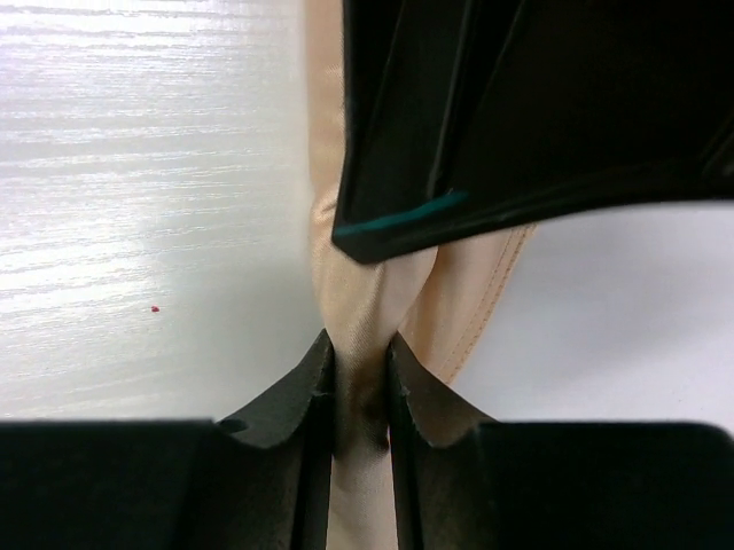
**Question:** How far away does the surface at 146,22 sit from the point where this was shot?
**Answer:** 11.7 cm

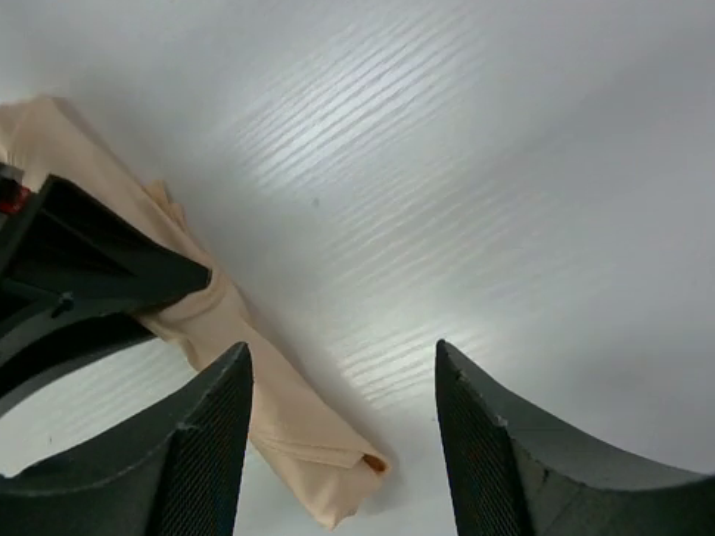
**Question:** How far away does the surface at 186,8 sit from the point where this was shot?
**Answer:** 26.7 cm

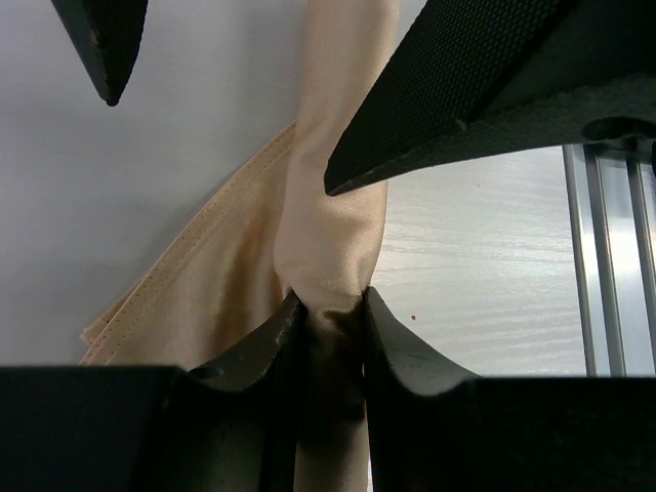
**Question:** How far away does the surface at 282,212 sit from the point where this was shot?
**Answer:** 14.5 cm

